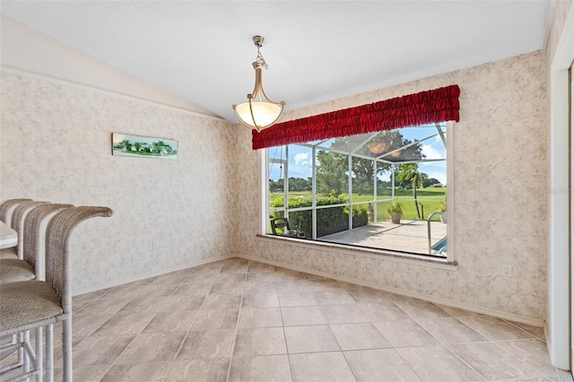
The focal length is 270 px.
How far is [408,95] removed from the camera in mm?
2846

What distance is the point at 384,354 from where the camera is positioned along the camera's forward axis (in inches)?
75.1

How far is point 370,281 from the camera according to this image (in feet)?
10.5

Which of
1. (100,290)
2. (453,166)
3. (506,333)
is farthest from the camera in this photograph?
(100,290)

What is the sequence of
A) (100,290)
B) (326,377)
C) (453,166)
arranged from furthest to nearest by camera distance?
(100,290) → (453,166) → (326,377)

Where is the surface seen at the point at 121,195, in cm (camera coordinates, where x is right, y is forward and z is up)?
(-210, 343, -6)

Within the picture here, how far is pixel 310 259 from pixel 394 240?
1.13 m

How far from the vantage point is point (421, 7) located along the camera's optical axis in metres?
2.00

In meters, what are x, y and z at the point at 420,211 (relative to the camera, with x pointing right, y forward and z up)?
(1.64, 3.31, -0.25)

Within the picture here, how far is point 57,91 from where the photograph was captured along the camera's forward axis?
9.71 feet

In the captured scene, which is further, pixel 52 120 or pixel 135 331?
pixel 52 120

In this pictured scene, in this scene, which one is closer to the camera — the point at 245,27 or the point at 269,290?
the point at 245,27

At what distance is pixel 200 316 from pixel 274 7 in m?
2.74

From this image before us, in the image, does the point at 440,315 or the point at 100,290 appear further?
the point at 100,290

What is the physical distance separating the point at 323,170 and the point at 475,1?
8.89 feet

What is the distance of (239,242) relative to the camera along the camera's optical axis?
15.3 ft

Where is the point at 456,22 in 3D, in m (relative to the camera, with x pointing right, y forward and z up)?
(1.31, 2.10, 1.31)

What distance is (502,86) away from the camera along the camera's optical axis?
2.40 metres

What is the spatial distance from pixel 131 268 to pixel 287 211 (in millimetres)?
2356

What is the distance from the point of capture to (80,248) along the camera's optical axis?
311 cm

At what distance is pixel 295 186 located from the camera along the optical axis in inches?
177

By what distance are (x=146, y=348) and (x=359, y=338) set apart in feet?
5.30

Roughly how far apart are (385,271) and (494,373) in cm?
142
